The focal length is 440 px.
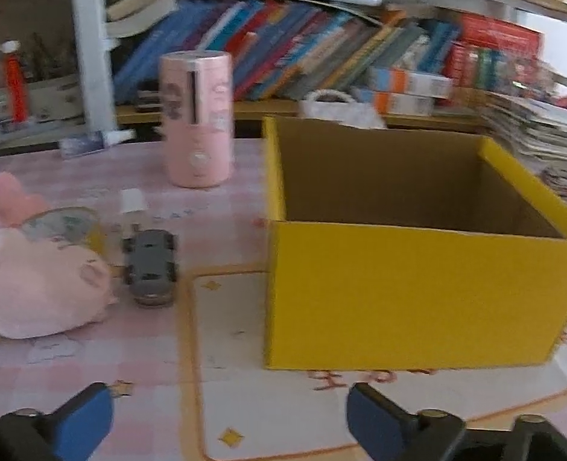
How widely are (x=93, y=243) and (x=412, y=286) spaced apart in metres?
0.27

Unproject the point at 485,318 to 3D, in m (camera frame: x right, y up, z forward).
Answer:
(0.141, -0.057, 0.286)

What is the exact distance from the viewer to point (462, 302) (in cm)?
27.7

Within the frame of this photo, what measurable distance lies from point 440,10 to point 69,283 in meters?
0.88

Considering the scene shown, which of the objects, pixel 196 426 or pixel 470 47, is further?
pixel 470 47

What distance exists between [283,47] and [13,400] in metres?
0.69

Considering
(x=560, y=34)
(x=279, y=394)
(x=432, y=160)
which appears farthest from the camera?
(x=560, y=34)

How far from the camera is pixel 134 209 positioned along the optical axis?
0.41 meters

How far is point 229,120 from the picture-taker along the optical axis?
21.30 inches

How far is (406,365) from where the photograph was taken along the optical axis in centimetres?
30.7

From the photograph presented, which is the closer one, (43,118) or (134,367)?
(134,367)

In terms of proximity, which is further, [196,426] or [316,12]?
[316,12]

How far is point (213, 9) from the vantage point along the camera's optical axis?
69.6cm

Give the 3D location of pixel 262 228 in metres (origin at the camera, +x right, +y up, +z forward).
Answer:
(-0.022, 0.002, 0.473)

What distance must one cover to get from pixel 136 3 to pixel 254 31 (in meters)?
0.20

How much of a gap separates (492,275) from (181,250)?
11.12 inches

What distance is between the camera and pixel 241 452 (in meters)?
0.24

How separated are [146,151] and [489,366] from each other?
1.806 ft

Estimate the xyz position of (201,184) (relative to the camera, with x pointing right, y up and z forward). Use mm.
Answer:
(-100, 57, 545)

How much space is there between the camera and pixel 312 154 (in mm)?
442

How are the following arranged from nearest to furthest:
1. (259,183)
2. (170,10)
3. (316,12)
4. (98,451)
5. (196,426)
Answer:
(98,451) < (196,426) < (259,183) < (170,10) < (316,12)

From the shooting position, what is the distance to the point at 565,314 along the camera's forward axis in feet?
0.95

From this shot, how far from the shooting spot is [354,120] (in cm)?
68.5
